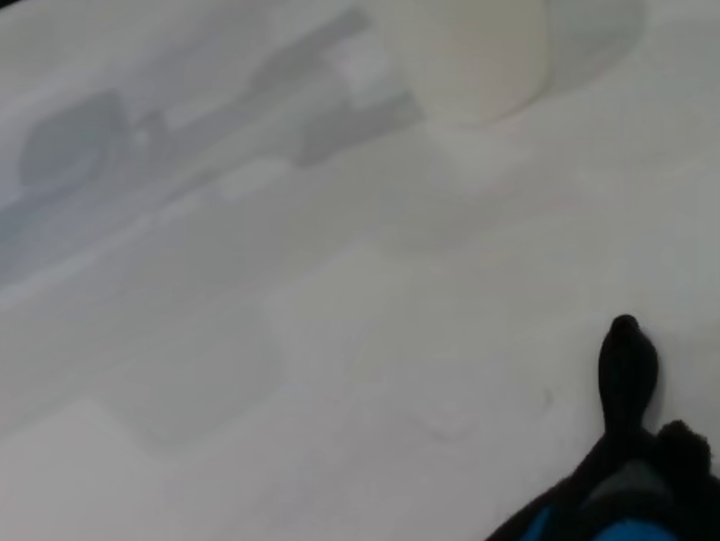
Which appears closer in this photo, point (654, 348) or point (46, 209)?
point (654, 348)

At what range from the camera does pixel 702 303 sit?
0.261 m

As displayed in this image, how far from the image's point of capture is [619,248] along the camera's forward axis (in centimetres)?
28.4

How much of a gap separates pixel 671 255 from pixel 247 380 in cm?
13.8

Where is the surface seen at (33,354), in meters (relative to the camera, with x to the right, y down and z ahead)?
(-0.121, 0.031, 0.352)

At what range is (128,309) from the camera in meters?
0.350

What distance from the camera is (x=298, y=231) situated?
34.5cm

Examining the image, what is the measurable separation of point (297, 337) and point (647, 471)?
0.129 m

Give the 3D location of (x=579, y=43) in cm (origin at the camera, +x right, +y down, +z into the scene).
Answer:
(8.4, -8.7, 35.5)

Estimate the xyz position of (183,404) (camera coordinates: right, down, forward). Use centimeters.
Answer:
(-5.8, 4.4, 30.7)

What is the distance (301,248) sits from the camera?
33.7 centimetres

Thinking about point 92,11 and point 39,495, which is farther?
point 92,11

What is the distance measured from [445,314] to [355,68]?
15.2 centimetres

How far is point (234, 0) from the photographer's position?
1.583ft

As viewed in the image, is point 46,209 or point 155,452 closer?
point 155,452

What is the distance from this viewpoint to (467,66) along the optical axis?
0.322 meters

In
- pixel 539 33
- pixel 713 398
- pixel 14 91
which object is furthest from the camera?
pixel 14 91

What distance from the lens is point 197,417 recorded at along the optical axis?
0.301 meters

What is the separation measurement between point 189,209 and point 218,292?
0.054m

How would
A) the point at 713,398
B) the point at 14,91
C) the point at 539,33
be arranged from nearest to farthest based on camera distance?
the point at 713,398 < the point at 539,33 < the point at 14,91

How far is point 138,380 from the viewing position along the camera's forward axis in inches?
12.68

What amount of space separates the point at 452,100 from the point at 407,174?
31mm

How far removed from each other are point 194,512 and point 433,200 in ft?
0.433
